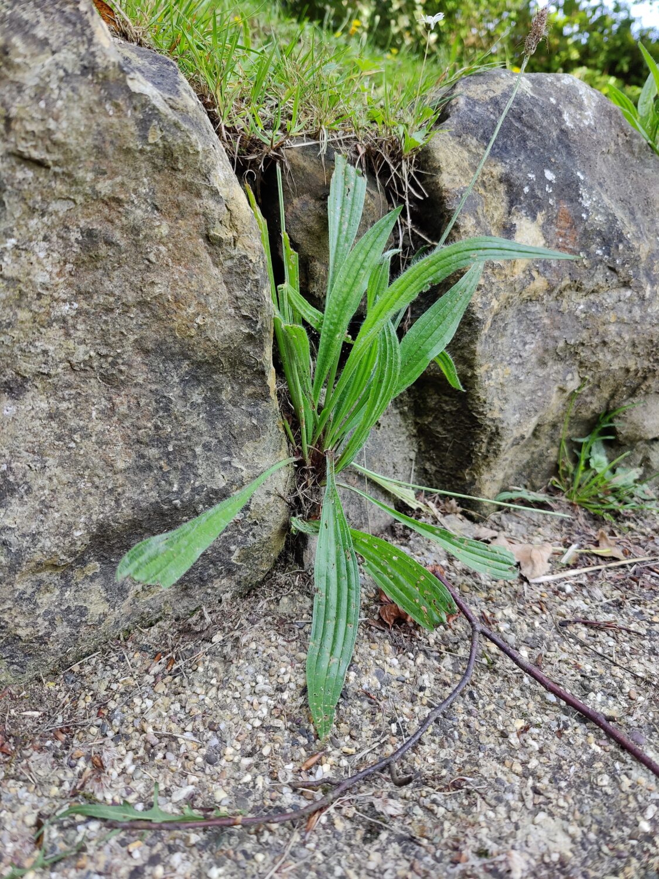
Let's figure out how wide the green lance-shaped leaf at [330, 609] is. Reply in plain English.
The physical width of the green lance-shaped leaf at [330, 609] comes out to 23 millimeters.
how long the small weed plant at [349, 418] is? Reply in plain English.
The span of the small weed plant at [349, 418] along its longest direction is 426 millimeters.
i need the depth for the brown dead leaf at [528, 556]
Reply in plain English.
The distance from the camera to the brown dead leaf at [528, 556] is 571 millimeters.
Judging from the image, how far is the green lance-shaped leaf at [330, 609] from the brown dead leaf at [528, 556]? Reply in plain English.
The distance separating the green lance-shaped leaf at [330, 609] and the brown dead leaf at [528, 556] is roughly 181 millimeters.
